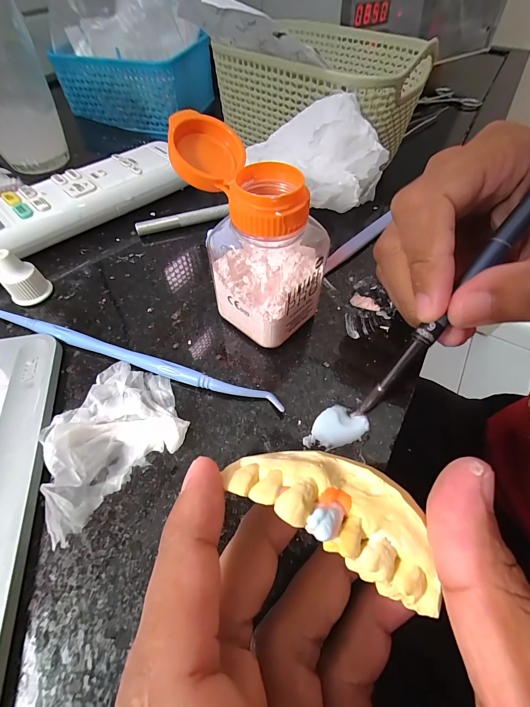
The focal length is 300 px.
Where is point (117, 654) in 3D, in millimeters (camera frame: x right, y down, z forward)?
(-43, 87, 88)

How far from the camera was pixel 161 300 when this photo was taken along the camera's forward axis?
16.8cm

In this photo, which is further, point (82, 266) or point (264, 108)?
point (264, 108)

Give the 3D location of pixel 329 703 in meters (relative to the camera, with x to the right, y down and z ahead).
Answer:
(0.017, 0.090, 0.078)

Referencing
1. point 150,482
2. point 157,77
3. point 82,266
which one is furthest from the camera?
point 157,77

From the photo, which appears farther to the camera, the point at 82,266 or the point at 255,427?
the point at 82,266

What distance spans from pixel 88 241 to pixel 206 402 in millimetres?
144

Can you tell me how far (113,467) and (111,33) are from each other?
45.7cm

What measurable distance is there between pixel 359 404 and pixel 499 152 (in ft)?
0.344

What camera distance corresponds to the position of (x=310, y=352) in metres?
0.149

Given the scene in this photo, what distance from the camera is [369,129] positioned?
19.1 centimetres

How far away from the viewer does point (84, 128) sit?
1.113 ft

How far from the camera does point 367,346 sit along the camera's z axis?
152 millimetres

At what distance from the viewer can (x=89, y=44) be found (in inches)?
12.35

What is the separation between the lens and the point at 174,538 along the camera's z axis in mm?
65

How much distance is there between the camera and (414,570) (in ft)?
0.245

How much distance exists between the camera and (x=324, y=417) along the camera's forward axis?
0.130 metres

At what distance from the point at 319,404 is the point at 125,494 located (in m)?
0.084

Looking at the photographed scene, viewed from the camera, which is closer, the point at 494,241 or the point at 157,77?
the point at 494,241

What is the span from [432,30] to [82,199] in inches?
18.48

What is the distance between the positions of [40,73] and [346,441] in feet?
1.084

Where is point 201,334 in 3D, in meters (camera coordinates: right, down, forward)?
(-0.032, -0.010, 0.155)

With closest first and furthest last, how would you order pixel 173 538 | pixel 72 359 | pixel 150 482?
pixel 173 538 → pixel 150 482 → pixel 72 359
